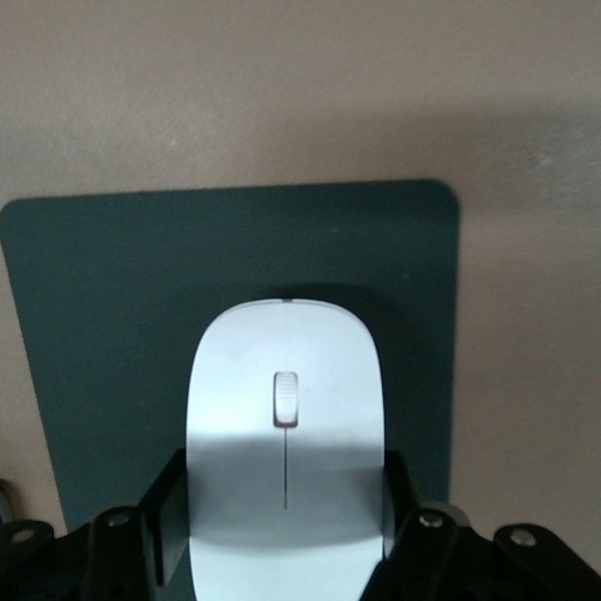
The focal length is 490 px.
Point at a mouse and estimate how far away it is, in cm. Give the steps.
Pixel: (284, 407)
Opposite edges: (187, 450), (383, 450)
Size in pixels = 383 - 187 = 196 px
Actual size ~ 5.8 cm
Distance from the camera = focal length * actual size / size in pixels = 490 * 5.8 / 196 = 14.5 cm
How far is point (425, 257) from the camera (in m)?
0.170
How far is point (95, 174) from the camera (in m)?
0.167
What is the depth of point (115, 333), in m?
0.183
